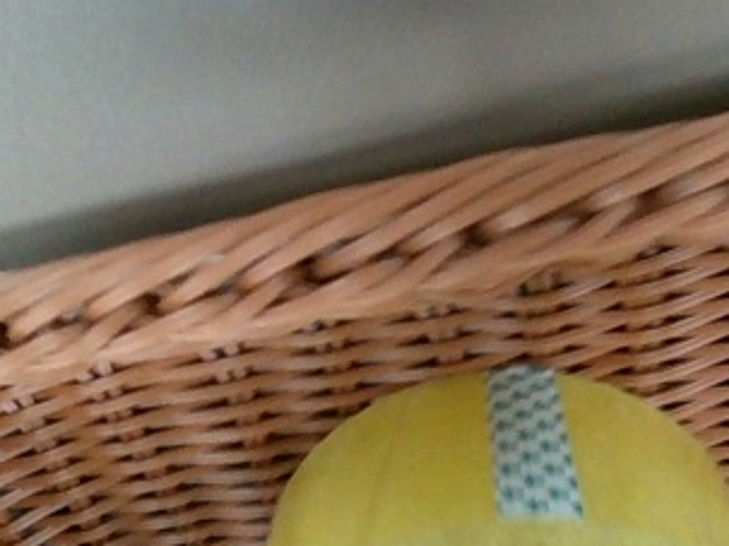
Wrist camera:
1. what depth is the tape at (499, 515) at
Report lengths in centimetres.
16.1 centimetres.
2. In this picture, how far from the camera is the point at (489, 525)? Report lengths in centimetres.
16.0 centimetres.
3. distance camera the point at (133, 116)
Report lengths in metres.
0.190 metres.
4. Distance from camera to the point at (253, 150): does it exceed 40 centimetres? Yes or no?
No.
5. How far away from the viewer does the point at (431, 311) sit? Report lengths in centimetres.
19.3 centimetres.
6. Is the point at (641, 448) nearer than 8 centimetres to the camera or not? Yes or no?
No.
